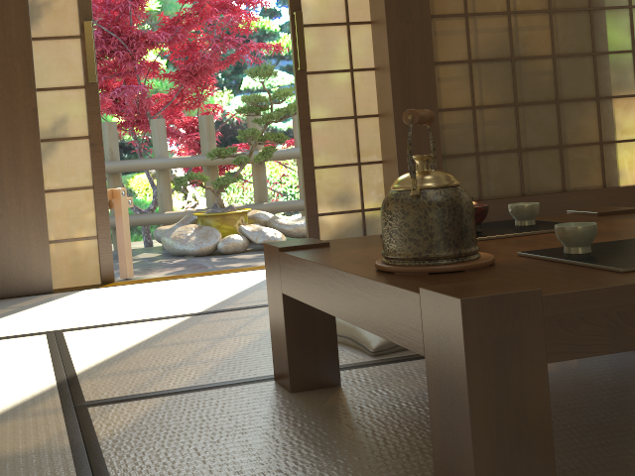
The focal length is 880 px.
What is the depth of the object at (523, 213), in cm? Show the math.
Endpoints: (508, 209), (539, 209)
Physical span ≈ 7.7 cm
Span in pixels = 539 - 508 = 31 px
Distance from the camera = focal length × physical span / span in pixels = 880 × 7.7 / 31 = 218.6 cm
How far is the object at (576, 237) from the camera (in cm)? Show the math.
Endpoints: (554, 230), (597, 230)
Physical span ≈ 7.9 cm
Span in pixels = 597 - 554 = 43 px
Distance from the camera = focal length × physical span / span in pixels = 880 × 7.9 / 43 = 161.7 cm
